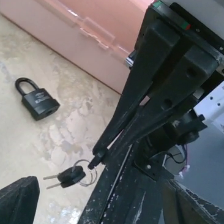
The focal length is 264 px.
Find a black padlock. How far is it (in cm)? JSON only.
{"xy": [37, 102], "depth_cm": 47.9}
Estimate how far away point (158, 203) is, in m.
0.551
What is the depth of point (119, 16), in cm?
50.7
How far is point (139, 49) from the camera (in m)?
0.184
